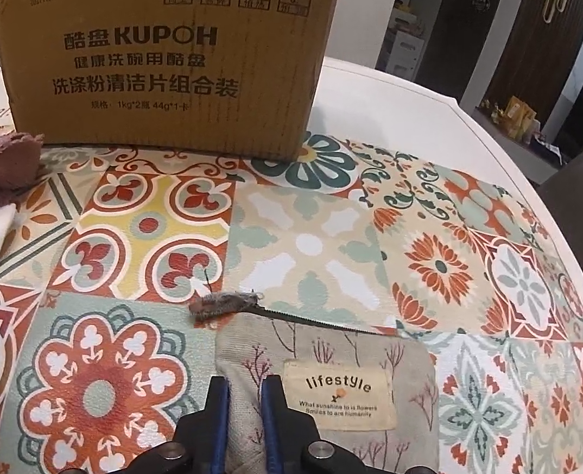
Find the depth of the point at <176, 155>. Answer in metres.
About 0.228 m.

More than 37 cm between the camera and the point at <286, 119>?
Nope.

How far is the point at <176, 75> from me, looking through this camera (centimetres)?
About 18.6 cm.

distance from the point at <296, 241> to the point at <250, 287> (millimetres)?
About 43 mm.

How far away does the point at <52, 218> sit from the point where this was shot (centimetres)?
About 16.6 cm.

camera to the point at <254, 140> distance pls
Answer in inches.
About 8.8 in.

